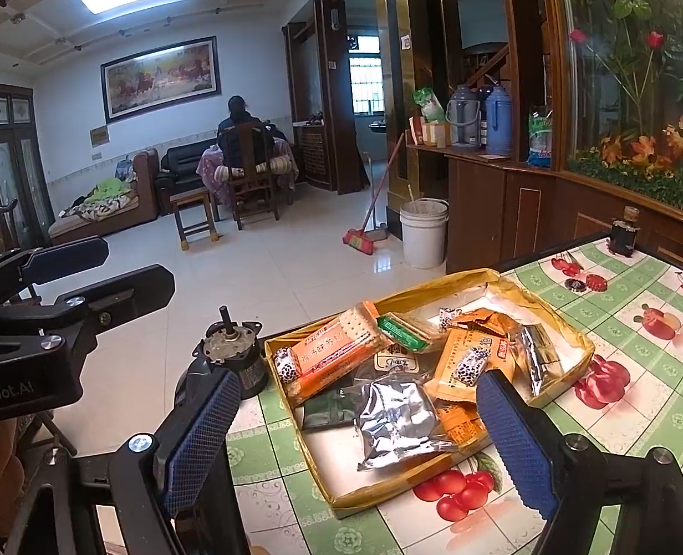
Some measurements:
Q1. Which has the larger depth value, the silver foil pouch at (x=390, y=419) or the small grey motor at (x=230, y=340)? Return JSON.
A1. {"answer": "small grey motor"}

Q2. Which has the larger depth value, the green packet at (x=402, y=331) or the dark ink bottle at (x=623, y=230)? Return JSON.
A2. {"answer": "dark ink bottle"}

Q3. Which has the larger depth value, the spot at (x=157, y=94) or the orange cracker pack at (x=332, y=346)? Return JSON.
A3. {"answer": "spot at (x=157, y=94)"}

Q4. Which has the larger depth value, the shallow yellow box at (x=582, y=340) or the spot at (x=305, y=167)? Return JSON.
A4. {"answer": "spot at (x=305, y=167)"}

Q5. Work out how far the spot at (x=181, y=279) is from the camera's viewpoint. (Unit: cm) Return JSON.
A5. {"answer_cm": 229.6}

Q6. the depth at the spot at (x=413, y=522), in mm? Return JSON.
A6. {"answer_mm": 191}

